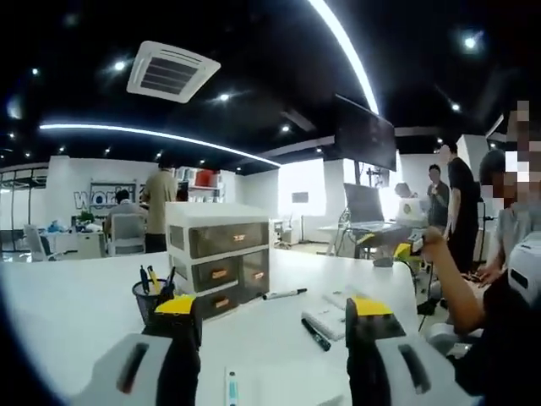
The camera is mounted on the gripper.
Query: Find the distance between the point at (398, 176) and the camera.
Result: Estimated at 3.59 m.
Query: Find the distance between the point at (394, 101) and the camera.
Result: Estimated at 2.07 m.
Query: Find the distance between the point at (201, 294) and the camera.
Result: Estimated at 0.30 m.
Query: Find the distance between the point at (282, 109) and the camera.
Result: Estimated at 2.94 m.
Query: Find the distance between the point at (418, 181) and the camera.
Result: Estimated at 3.30 m.
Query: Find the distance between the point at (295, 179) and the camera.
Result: Estimated at 5.34 m.
